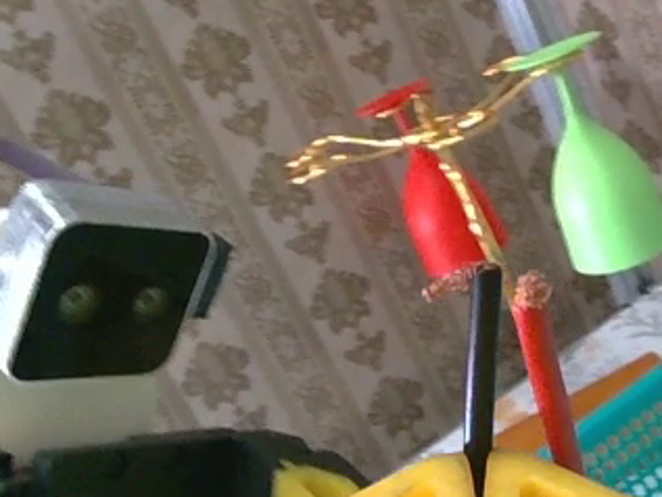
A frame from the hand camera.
### Tell me the distance from the camera to pixel x=454, y=99. (Unit: inches)
33.8 inches, roughly.

### How far from the camera would you say pixel x=78, y=109 is (inches)?
It's about 29.9 inches away.

### Please give distance of pixel x=78, y=109 from pixel x=130, y=90. (Unit: inches)
Looks like 1.9 inches.

### I want to know how far pixel x=130, y=90 is from the camera. (Unit: inches)
Roughly 30.3 inches.

### Please report the distance between the lens and pixel x=241, y=456. (Unit: inches)
It's roughly 9.2 inches from the lens.

